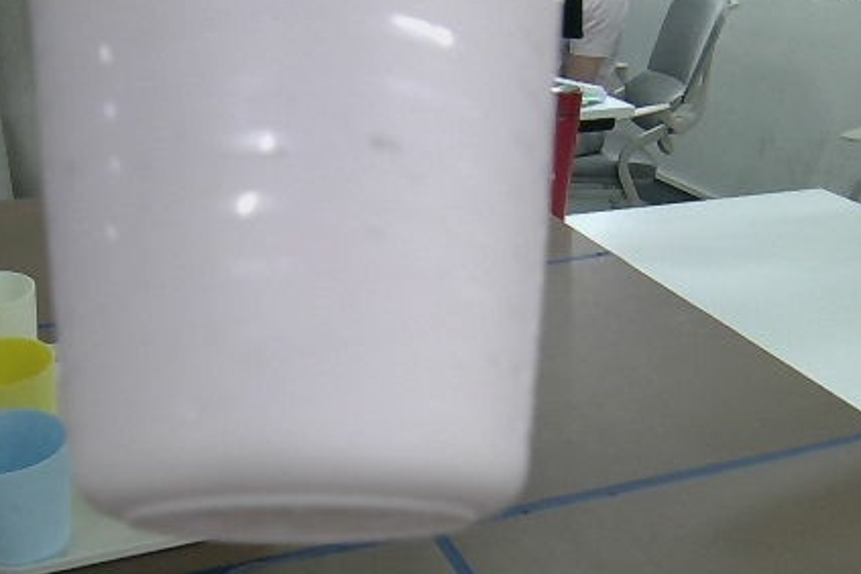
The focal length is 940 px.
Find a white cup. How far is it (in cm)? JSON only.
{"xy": [298, 131], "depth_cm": 10.9}
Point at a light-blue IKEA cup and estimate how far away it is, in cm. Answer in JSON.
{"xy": [3, 458], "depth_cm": 60.7}
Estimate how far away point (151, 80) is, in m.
0.11
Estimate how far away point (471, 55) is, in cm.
11.8
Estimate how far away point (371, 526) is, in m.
0.13
